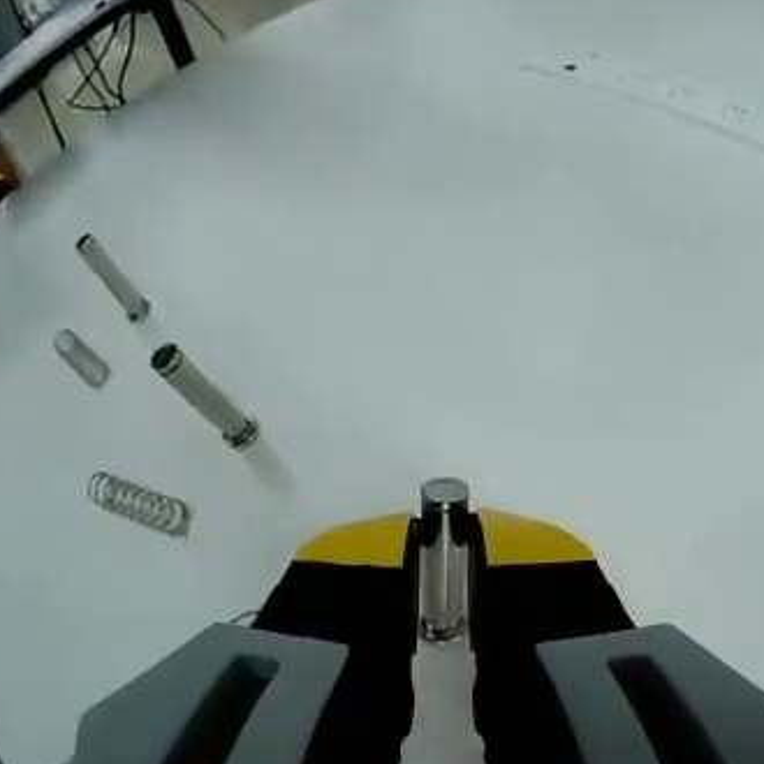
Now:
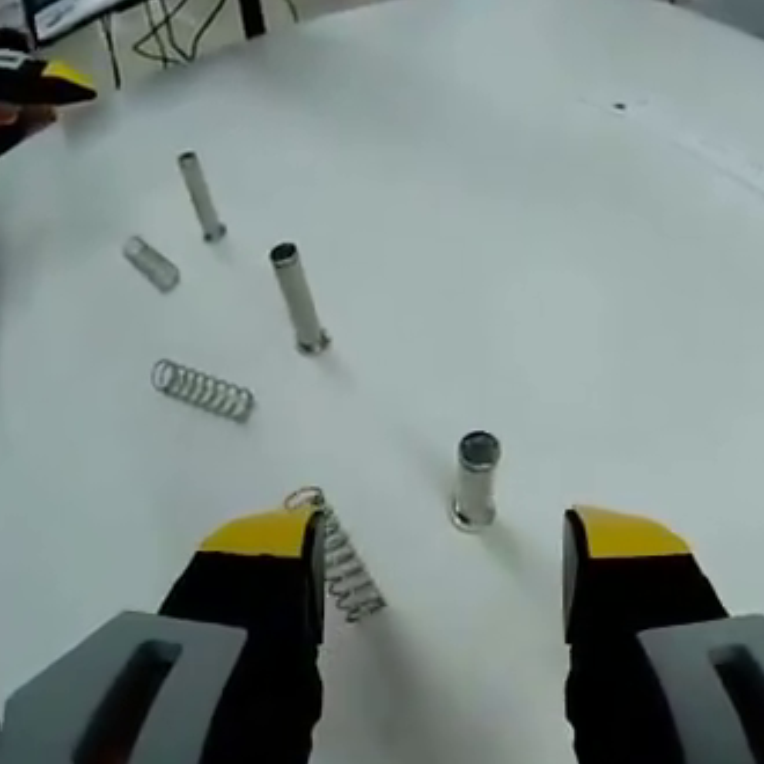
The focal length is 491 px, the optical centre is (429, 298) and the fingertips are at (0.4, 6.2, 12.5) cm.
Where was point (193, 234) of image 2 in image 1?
[118, 317]
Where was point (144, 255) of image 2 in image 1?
[75, 351]
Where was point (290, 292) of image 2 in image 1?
[192, 394]
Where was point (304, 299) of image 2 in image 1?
[213, 395]
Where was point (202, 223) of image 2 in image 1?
[123, 303]
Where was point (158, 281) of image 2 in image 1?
[90, 378]
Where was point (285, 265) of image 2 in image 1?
[171, 370]
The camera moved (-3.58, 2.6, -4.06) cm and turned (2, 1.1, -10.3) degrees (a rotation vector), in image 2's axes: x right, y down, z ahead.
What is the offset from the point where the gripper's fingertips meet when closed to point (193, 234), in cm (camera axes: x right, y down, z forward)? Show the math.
Match in image 1: (118, 317)
Lens distortion: too large to triangulate
Depth ~ 28.7 cm
Right of the camera ~ -15.1 cm
Down from the camera ~ -4.1 cm
Offset = (right, down, depth) - fingertips = (-15.1, -4.1, 28.7) - (0.4, 6.2, 12.5) = (-15.5, -10.3, 16.2) cm
Would the fingertips close on that exact spot? no
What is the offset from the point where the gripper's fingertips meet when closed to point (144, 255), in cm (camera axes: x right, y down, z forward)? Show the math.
Match in image 1: (75, 351)
Lens distortion: too large to triangulate
Depth ~ 26.3 cm
Right of the camera ~ -17.4 cm
Down from the camera ~ -2.6 cm
Offset = (right, down, depth) - fingertips = (-17.4, -2.6, 26.3) - (0.4, 6.2, 12.5) = (-17.8, -8.8, 13.8) cm
Would the fingertips close on that exact spot? no
